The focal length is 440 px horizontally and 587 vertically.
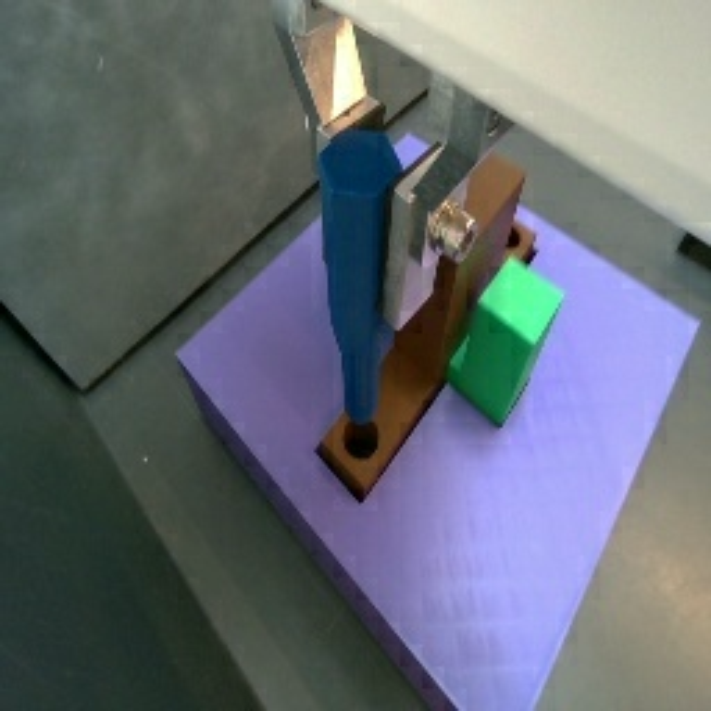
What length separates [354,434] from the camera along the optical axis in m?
0.235

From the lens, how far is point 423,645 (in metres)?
0.191

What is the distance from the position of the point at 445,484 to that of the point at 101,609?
6.42 inches

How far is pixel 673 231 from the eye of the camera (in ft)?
1.243

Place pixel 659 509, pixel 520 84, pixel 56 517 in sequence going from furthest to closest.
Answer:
pixel 659 509, pixel 56 517, pixel 520 84

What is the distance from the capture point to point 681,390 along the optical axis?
1.007 feet

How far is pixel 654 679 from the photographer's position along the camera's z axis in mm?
229

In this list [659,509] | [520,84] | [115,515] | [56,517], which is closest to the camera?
[520,84]

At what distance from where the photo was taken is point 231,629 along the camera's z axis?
0.805ft

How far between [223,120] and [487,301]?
10.38 inches

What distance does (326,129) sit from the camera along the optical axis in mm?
124

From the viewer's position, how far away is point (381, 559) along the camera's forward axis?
208mm

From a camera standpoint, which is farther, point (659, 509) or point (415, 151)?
point (415, 151)

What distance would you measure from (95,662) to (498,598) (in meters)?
0.167

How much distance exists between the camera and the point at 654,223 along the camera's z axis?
384 mm

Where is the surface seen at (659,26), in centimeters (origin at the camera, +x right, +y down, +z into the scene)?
(4.0, -3.2, 5.5)

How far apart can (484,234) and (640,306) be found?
14.6 centimetres

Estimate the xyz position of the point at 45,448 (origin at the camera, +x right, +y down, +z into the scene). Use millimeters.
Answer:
(-163, 36, 233)

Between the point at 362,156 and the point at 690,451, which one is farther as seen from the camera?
the point at 690,451

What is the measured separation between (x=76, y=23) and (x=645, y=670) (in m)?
0.471

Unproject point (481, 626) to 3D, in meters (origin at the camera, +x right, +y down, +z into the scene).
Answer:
(0.060, 0.090, 0.194)

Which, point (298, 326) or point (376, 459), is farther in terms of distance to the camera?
point (298, 326)

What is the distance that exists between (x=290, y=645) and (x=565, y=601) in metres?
0.143
